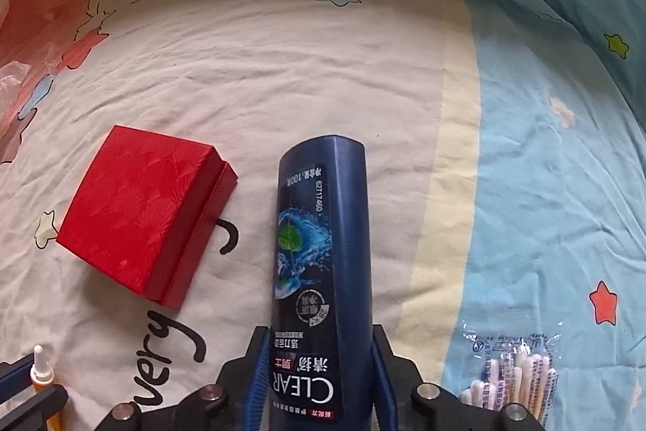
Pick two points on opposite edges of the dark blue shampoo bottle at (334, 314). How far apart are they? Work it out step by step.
Actual span ≈ 3.6 cm
Edge pixels: (272, 314), (371, 315)
Span in pixels = √((371 − 272)² + (315 − 314)²) = 99 px
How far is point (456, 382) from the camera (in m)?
0.12
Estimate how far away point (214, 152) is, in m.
0.11
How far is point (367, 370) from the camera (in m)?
0.09
